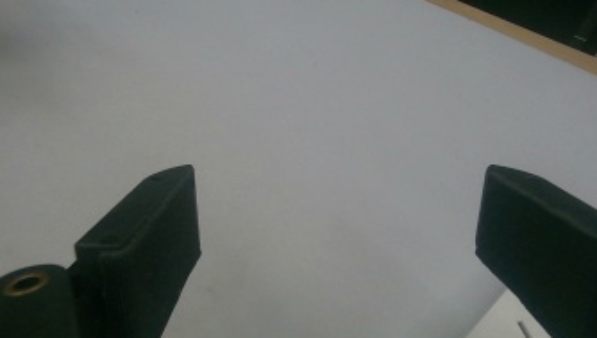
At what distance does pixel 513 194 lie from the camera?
3.32 inches

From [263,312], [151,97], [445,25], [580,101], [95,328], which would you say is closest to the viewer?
[95,328]

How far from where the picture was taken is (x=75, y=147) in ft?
0.78

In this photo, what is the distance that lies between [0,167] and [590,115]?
0.43 metres

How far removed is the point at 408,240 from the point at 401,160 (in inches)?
2.56

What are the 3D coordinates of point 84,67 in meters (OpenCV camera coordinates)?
(-0.167, -0.080, 0.300)

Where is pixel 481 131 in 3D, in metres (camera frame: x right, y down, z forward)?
(0.137, -0.028, 0.292)

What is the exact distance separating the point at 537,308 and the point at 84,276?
0.09 metres

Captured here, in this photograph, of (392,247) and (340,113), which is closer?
(392,247)

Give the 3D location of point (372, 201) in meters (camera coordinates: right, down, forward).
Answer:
(0.044, 0.019, 0.231)

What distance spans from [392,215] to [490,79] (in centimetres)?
20.5

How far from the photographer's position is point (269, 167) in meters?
0.24

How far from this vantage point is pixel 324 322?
176 millimetres

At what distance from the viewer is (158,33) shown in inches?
13.78

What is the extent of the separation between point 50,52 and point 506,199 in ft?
1.14

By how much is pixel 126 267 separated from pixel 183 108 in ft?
0.75

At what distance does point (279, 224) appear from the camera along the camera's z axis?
8.35 inches

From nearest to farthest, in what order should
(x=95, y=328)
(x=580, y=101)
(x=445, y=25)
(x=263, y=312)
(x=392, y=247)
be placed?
(x=95, y=328) < (x=263, y=312) < (x=392, y=247) < (x=580, y=101) < (x=445, y=25)

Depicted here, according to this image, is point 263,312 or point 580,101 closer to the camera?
point 263,312

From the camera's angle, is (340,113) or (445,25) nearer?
(340,113)

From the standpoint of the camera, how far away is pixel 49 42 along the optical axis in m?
0.32

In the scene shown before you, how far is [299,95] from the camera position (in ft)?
0.99

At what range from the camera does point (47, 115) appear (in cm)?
25.5
